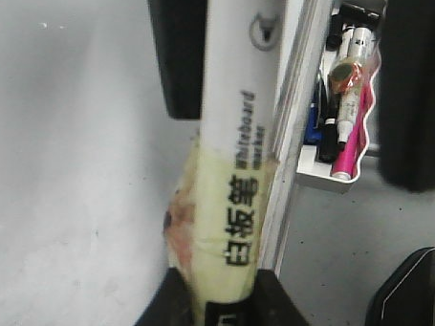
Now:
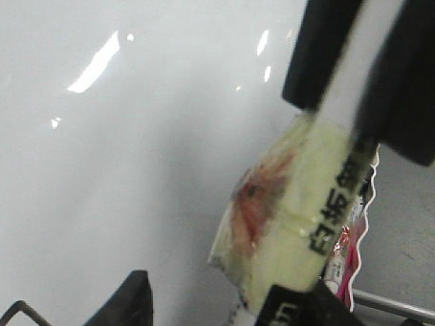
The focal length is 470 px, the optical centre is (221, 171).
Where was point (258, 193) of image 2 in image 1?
moved
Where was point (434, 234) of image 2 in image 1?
out of view
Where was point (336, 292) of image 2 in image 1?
[350, 133]
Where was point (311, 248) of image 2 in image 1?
moved
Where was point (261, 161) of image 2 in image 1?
moved
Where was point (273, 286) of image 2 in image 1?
moved
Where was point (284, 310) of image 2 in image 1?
moved
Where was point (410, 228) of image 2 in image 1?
hidden
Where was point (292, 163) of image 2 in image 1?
moved
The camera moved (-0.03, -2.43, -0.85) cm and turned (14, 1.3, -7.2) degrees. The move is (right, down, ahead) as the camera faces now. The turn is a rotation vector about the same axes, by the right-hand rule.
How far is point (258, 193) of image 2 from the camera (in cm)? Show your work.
Match in image 1: it moved, so can't triangulate
Depth by eye ≈ 10.9 cm
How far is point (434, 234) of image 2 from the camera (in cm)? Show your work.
Match in image 1: out of view, so can't triangulate
Depth by eye ≈ 132.6 cm
